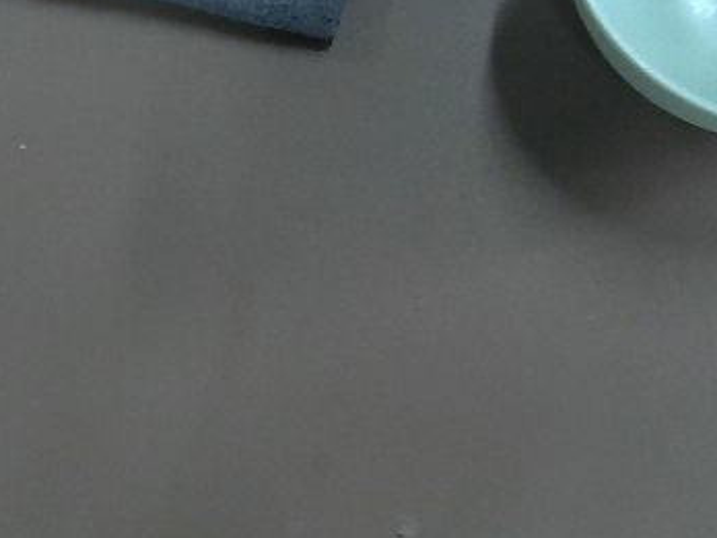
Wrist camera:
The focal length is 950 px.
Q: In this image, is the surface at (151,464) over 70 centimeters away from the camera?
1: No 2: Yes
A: 1
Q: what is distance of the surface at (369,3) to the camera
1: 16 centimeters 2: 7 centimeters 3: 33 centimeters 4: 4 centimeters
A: 3
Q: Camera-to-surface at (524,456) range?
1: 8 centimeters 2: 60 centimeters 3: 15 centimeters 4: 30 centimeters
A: 4
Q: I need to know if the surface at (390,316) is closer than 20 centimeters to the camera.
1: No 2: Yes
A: 1
